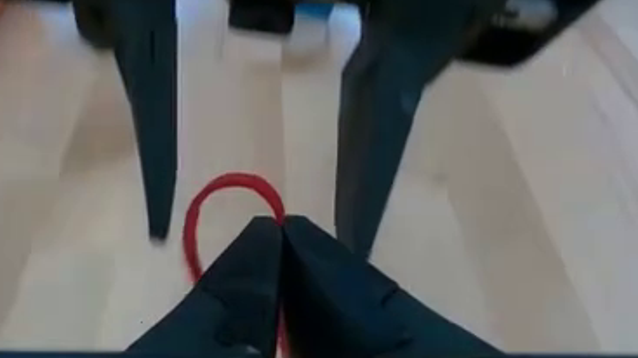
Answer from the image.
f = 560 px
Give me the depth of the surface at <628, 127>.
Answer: Estimated at 383 mm.
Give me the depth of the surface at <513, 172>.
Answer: Estimated at 349 mm.
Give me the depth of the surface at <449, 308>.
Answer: Estimated at 284 mm.
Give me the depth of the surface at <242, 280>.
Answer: Estimated at 76 mm.
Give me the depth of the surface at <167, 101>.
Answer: Estimated at 125 mm.
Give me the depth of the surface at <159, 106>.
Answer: Estimated at 124 mm.
